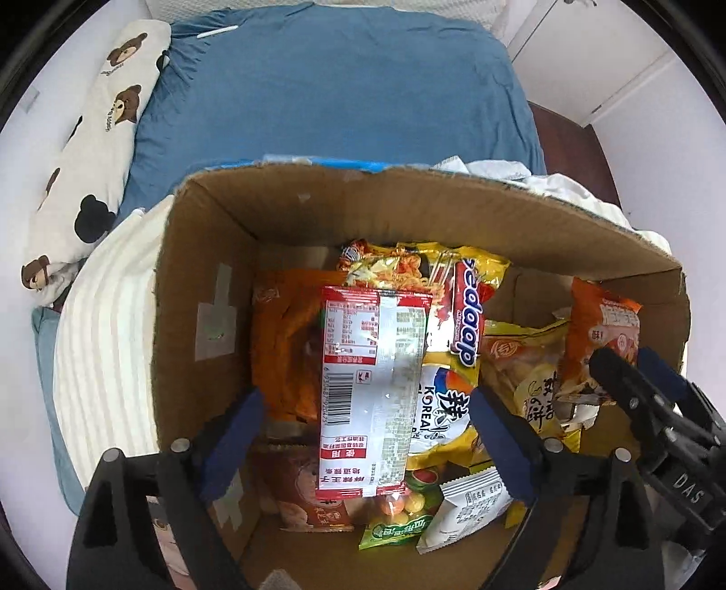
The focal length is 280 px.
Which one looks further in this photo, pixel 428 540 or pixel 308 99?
pixel 308 99

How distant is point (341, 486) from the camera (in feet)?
0.497

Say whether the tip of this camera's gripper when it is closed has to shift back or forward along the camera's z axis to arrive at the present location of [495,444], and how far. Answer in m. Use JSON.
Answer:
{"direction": "back", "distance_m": 0.048}

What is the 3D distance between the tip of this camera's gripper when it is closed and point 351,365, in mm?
18

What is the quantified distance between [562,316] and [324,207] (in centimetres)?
19.5

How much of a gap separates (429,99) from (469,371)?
88.9 cm

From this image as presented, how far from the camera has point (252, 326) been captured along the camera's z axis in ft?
0.541

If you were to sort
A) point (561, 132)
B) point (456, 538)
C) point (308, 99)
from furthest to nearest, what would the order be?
point (561, 132) → point (308, 99) → point (456, 538)

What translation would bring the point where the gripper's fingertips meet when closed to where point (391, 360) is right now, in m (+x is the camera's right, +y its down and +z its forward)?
(0.017, -0.007, 0.020)

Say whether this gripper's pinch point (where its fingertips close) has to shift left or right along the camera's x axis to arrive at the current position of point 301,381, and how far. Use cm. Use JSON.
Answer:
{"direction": "left", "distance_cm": 3.5}

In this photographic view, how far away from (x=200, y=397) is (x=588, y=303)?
23.9 centimetres

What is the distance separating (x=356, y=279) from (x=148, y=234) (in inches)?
8.61

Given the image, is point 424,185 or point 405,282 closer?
point 424,185

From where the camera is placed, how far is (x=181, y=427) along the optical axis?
0.102m

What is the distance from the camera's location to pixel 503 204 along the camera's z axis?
0.102m

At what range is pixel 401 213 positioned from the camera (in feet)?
0.410

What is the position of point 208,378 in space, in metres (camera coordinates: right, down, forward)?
(-0.081, 0.036, 0.129)

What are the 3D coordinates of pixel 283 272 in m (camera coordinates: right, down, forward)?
(-0.049, -0.023, 0.169)

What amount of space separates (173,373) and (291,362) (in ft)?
0.225

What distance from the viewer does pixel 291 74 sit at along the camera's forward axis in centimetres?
62.9

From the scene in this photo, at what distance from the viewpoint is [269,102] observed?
61.3 centimetres

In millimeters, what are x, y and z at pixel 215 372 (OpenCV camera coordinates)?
(-81, 34, 136)

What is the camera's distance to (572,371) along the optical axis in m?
0.147

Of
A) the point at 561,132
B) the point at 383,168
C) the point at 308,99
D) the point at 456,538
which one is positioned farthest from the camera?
the point at 561,132

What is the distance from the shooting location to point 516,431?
0.248 feet

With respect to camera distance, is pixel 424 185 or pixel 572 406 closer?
pixel 424 185

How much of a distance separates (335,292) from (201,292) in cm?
6.8
